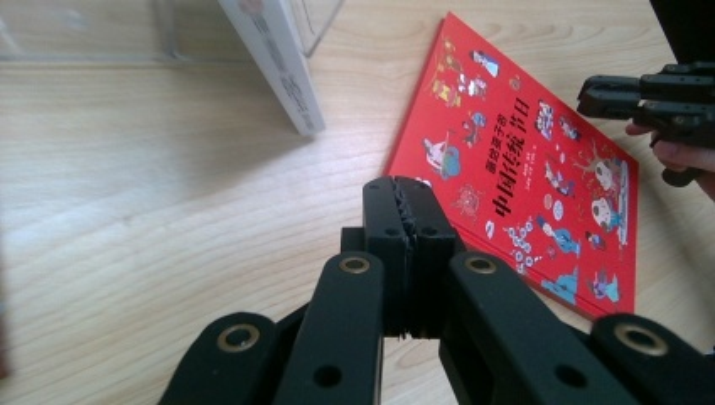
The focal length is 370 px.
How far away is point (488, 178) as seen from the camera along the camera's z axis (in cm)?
26.2

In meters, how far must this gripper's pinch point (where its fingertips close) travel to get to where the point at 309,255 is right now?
0.101

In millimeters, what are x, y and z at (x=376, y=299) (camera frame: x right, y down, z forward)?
(4, 17, 62)

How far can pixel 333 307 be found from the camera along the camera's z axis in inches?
2.36

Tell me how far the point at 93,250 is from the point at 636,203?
0.422 metres

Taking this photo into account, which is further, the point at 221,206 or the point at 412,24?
the point at 412,24

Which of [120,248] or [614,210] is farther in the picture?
[614,210]

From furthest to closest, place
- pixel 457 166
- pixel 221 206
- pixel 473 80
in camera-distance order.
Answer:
pixel 473 80
pixel 457 166
pixel 221 206

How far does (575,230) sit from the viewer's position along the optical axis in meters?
0.291

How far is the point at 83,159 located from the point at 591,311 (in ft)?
1.117

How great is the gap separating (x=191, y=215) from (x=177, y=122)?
0.050m

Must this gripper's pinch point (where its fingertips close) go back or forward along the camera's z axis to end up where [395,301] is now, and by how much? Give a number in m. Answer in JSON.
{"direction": "back", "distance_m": 0.035}

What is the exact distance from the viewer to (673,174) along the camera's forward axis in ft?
1.153

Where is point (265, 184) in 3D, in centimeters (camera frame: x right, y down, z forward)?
(-5.0, -0.9, 20.3)

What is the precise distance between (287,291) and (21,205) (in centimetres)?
12.3

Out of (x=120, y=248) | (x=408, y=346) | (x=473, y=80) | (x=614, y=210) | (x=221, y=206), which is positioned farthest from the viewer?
(x=614, y=210)

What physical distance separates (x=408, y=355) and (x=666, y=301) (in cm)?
29.1

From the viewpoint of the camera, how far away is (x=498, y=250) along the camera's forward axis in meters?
0.249

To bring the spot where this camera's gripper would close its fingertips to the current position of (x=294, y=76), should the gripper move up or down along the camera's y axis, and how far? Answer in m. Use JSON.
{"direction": "up", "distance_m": 0.058}

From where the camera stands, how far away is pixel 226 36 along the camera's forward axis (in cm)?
21.5

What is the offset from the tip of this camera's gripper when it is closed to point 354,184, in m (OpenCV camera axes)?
(-0.011, -0.017, 0.115)

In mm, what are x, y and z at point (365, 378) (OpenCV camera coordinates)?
(1, 23, 48)

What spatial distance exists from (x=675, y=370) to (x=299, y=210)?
0.577 ft

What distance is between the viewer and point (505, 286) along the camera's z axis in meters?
0.066

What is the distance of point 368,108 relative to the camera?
0.808ft

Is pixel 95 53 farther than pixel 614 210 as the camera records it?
No

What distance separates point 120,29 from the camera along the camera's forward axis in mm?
190
